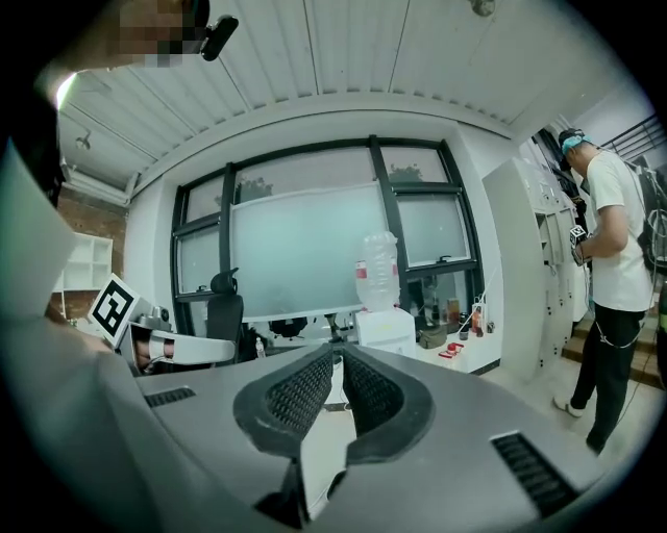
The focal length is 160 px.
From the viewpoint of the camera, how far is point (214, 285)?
93.7 cm

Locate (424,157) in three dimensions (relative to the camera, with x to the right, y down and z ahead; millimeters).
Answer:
(1070, -1340, 1557)

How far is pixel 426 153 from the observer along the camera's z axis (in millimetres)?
1560

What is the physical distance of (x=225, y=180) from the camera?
4.757ft

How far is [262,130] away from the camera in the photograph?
1.192 metres

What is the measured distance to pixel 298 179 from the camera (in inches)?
60.27

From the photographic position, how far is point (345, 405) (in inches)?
40.01

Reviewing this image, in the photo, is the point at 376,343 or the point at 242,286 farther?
the point at 242,286

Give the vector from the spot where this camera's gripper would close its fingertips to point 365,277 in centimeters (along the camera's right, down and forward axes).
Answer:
(16.2, 0.7, 75.4)

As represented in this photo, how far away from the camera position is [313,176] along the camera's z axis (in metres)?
1.530

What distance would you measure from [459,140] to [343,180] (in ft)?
4.780

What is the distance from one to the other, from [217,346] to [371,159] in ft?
6.478

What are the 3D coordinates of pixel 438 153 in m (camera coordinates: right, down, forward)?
(1.289, -1.450, 1.549)

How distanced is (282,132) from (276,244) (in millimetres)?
1169

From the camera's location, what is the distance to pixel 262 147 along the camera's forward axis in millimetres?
1399

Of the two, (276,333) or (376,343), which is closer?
(376,343)

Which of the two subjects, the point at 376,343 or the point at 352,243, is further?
the point at 352,243

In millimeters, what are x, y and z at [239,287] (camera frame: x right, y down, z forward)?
(-1015, 219, 1466)

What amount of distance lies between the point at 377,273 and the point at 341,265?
25.62 inches

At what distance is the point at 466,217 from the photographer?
54.00 inches

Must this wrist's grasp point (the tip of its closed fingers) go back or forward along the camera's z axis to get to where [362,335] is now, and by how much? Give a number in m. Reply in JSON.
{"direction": "forward", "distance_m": 0.669}

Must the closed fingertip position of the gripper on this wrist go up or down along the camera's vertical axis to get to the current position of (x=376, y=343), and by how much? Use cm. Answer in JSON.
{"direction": "down", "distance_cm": 35.2}

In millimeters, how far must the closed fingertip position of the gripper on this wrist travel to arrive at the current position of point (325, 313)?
1387

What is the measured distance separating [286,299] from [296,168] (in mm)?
1405

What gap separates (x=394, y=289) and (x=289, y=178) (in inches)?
60.52
